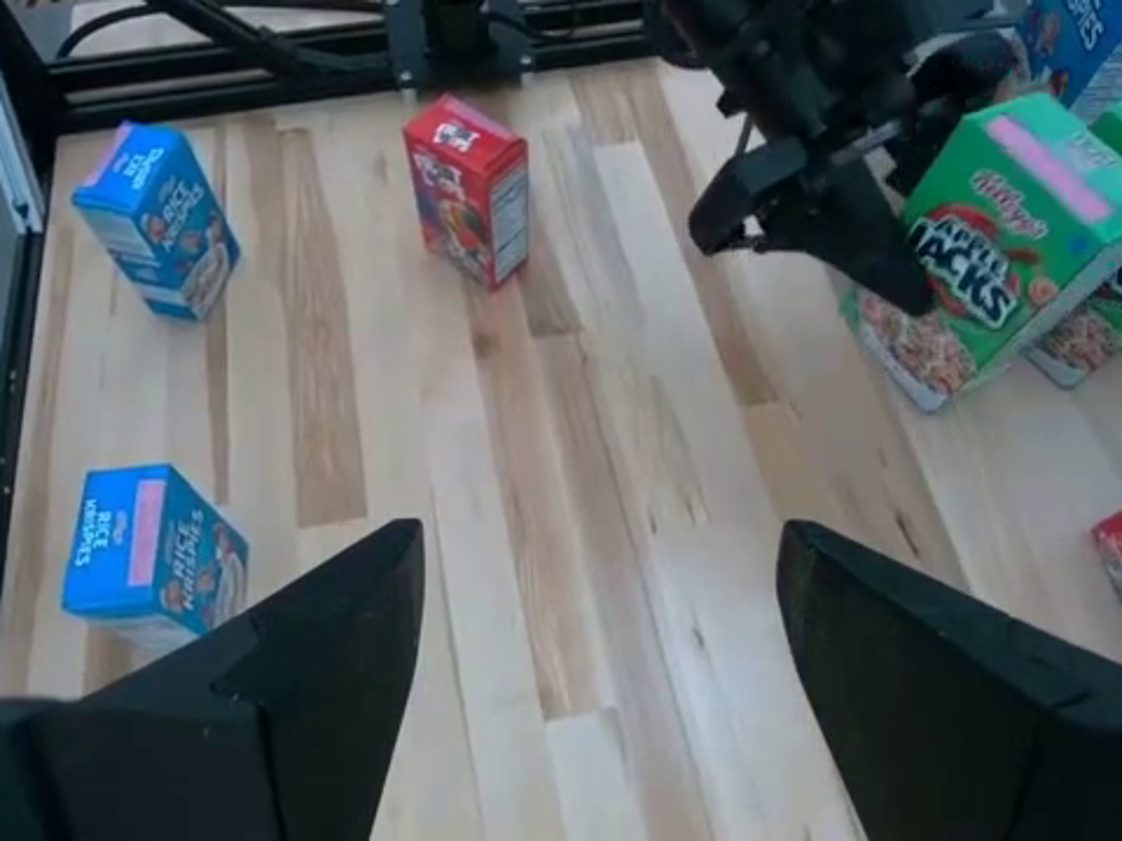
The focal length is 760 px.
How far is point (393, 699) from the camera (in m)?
0.090
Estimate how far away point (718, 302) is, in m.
0.584
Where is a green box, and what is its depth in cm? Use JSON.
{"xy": [1032, 209], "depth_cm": 27.7}
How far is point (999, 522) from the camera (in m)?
0.344
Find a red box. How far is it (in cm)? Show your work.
Pixel: (466, 153)
Endpoints: (456, 99), (493, 289)
Apparent span = √((493 − 456)² + (289 − 99)²) = 194 px
Actual span ≈ 13.6 cm
Depth = focal length × actual span ÷ apparent span = 760 × 13.6 ÷ 194 = 53.3 cm
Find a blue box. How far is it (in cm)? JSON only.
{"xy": [155, 575], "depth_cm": 36.1}
